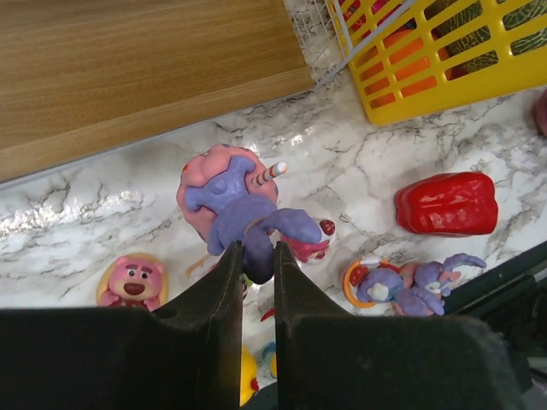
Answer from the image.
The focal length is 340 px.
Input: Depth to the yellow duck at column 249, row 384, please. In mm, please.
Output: approx. 251 mm
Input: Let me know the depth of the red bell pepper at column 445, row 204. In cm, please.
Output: approx. 32 cm
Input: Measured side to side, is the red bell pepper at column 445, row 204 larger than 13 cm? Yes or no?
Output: no
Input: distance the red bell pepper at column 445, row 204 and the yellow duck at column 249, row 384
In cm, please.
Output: approx. 24 cm
